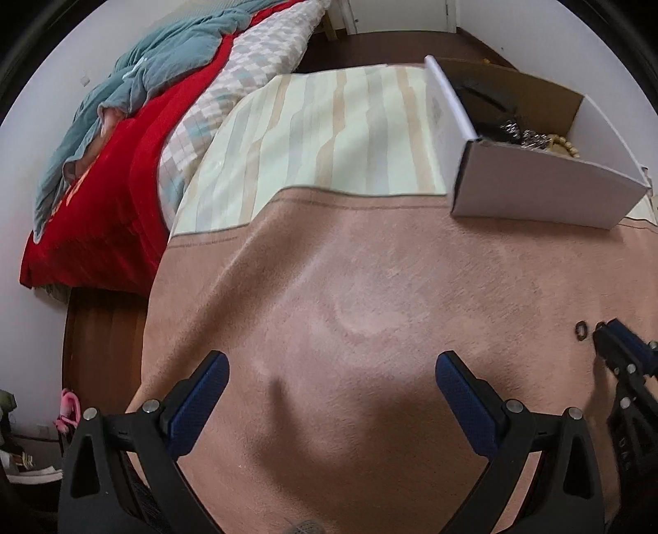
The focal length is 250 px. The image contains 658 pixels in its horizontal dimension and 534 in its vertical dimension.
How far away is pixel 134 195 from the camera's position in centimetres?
22.8

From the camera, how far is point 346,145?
0.585ft

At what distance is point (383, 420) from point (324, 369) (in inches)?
1.83

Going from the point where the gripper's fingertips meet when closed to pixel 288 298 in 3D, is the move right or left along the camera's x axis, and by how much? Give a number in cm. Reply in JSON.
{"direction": "left", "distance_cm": 2.7}

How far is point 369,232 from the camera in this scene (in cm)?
16.4

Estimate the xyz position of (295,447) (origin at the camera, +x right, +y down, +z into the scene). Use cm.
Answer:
(-2.1, 10.3, 12.8)

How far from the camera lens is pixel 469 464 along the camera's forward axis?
0.102 m

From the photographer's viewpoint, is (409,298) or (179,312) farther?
(179,312)

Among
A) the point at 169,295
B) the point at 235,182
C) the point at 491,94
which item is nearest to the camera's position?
the point at 491,94

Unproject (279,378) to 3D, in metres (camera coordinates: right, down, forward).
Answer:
(-0.031, 0.062, 0.145)

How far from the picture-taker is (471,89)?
13.0 centimetres

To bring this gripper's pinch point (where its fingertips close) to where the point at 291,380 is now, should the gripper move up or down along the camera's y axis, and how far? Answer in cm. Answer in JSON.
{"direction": "down", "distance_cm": 2.7}

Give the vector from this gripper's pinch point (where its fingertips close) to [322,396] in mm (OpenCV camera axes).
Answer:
(-5, 34, 6)

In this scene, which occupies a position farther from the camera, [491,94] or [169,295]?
[169,295]

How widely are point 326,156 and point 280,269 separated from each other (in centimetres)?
9.3

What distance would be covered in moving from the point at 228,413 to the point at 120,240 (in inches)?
13.55

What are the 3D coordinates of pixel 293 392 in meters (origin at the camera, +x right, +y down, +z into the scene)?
(-0.023, 0.069, 0.141)

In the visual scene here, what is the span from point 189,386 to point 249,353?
77mm

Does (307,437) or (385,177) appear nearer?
(307,437)

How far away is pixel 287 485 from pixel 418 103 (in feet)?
1.107

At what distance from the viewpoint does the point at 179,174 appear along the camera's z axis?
0.236 metres

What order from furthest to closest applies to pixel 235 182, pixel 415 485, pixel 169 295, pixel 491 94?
pixel 235 182 → pixel 169 295 → pixel 491 94 → pixel 415 485

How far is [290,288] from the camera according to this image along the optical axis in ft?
0.526

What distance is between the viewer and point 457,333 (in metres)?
0.132

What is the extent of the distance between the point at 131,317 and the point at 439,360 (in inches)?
42.31

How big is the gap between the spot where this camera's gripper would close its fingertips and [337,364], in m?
0.019

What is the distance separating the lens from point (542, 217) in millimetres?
133
